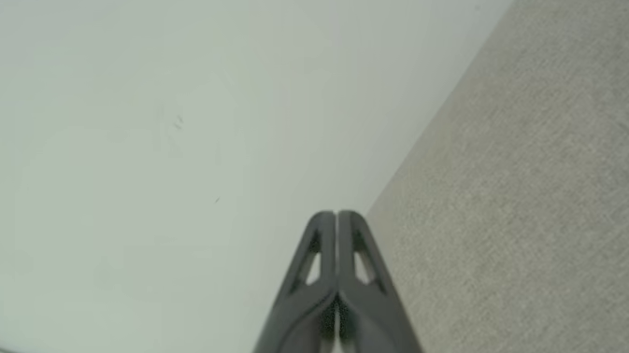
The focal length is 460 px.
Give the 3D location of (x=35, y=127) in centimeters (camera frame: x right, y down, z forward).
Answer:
(-40.1, -7.1, 67.3)

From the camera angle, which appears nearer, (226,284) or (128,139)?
(128,139)

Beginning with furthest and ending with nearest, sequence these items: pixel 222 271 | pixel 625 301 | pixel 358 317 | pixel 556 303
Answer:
pixel 222 271, pixel 556 303, pixel 625 301, pixel 358 317

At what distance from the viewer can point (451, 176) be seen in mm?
324

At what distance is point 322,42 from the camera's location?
0.594 m

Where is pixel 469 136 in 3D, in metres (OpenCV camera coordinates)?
(0.110, -0.028, 0.324)

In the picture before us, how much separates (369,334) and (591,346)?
147mm

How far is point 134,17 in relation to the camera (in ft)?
1.935

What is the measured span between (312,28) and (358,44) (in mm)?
61

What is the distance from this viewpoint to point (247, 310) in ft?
2.779

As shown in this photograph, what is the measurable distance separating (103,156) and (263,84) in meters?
0.271

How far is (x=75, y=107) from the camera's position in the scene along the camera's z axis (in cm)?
65.6

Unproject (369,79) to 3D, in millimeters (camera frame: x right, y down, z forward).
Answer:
(73, -129, 614)

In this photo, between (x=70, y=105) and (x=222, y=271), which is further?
(x=222, y=271)

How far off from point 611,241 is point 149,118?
0.604m

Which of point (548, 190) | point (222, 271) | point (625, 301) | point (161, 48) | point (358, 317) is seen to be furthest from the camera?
point (222, 271)

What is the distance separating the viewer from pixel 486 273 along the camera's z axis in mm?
245

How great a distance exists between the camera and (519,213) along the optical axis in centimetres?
24.0

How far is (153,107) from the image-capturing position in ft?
2.134

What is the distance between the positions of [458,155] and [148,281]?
664 mm

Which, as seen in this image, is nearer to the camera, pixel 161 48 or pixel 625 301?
pixel 625 301

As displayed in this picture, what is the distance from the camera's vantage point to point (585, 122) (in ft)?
0.723

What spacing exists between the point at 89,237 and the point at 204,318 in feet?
0.834
